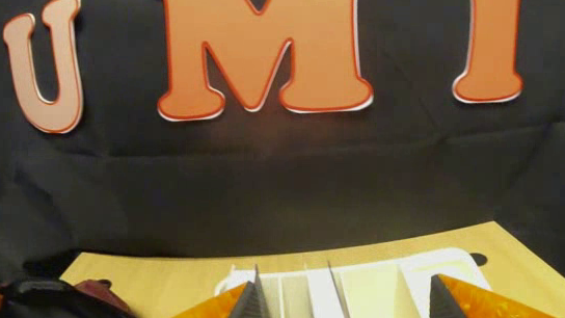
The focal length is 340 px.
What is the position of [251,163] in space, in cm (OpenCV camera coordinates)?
(-5.7, 1.0, 61.1)

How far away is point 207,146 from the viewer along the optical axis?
0.596 metres

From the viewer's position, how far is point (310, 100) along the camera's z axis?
54.2 centimetres

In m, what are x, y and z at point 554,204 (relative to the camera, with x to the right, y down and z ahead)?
(0.683, 0.148, 0.635)

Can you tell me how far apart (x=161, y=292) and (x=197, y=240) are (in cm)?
17.2

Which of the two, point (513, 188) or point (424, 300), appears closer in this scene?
point (424, 300)

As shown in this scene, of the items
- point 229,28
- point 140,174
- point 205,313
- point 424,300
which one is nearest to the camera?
point 205,313

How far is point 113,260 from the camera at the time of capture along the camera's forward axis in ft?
2.610

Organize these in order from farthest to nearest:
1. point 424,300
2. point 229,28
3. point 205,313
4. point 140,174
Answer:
point 140,174, point 229,28, point 424,300, point 205,313

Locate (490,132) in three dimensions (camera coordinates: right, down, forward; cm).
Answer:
(41.2, -5.6, 56.8)

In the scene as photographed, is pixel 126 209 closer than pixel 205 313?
No

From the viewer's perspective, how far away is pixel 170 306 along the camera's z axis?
638 millimetres

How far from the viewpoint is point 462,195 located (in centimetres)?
64.5

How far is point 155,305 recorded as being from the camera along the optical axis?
2.094 feet

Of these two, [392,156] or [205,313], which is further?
[392,156]

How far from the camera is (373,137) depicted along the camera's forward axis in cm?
57.9

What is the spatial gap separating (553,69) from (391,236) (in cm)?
55.4

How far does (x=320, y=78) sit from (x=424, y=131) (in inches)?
8.88

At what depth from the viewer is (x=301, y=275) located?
41.9 centimetres

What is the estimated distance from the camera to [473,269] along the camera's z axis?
383 millimetres

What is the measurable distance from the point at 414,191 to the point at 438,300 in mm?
558

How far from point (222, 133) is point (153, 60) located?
0.191m

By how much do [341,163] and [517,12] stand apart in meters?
0.480
